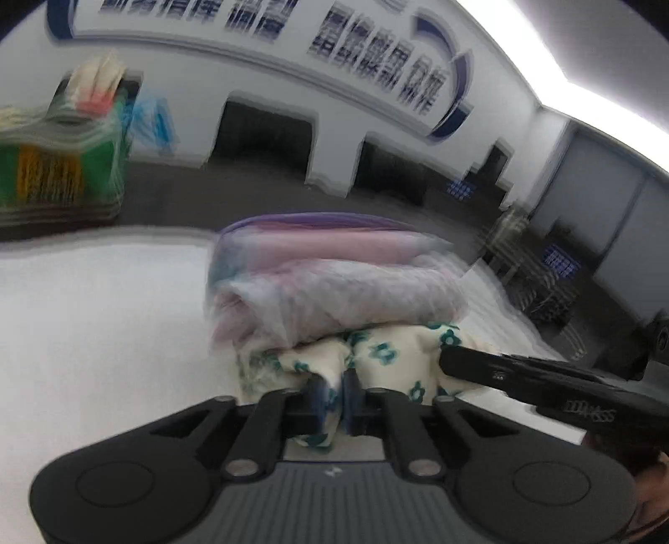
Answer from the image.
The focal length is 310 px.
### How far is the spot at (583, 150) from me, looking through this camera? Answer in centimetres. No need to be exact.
280 centimetres

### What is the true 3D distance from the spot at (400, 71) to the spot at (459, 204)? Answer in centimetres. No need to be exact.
135 centimetres

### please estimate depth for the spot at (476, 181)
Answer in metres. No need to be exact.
2.76 metres

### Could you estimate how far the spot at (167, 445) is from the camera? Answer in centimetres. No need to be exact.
6 centimetres

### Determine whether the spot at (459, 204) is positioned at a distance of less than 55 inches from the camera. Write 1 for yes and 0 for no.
0

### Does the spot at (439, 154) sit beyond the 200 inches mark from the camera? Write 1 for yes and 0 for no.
0

